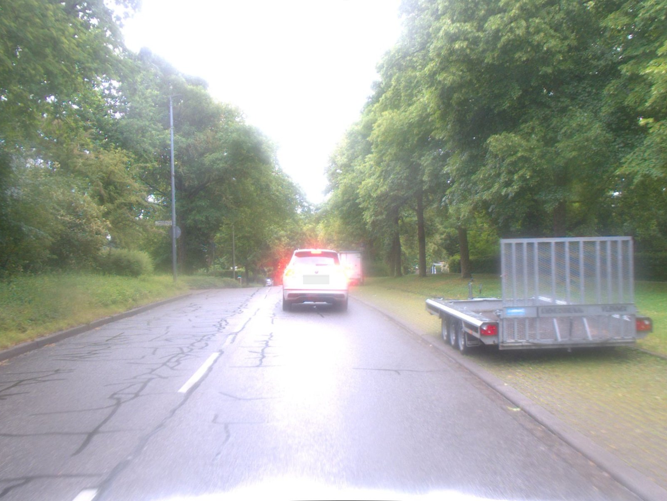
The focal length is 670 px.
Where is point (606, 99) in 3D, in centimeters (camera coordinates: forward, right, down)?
(1876, 766, -405)

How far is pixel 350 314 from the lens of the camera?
17.7m

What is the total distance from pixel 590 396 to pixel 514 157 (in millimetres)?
13204

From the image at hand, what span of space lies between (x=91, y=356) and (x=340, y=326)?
5.37 metres

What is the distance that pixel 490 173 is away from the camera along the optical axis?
20.2 metres

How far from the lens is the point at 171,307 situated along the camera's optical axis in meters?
22.0

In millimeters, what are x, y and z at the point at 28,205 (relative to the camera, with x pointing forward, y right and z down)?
(18317, -8238, -1156)

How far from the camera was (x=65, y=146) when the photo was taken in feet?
90.3

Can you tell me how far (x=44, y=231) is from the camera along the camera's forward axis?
61.0 ft

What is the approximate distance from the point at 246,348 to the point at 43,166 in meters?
17.8

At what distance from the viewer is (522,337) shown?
29.5 feet

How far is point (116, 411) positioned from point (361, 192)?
2218 cm

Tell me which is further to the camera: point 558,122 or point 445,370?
point 558,122

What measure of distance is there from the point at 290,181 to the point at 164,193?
374 inches

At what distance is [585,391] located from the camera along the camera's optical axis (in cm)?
718

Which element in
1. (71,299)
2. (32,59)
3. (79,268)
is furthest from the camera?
(79,268)

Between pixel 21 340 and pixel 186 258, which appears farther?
pixel 186 258

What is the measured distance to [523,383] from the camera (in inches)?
303

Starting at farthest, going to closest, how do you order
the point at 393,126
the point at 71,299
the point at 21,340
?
the point at 393,126
the point at 71,299
the point at 21,340

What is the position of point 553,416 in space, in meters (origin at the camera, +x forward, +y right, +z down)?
(6.24, 2.05, 1.47)

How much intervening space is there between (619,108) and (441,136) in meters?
5.44

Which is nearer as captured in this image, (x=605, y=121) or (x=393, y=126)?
(x=605, y=121)

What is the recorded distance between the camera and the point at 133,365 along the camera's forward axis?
31.3ft
